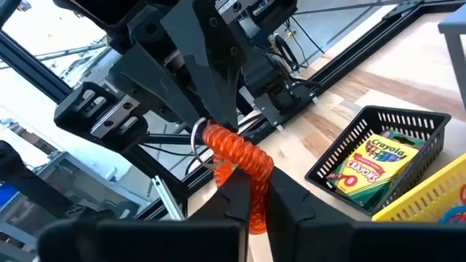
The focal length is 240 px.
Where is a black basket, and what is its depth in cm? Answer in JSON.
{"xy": [427, 124], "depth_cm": 29.6}
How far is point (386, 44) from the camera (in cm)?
55.3
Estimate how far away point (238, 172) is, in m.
0.093
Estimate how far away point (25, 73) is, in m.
0.457
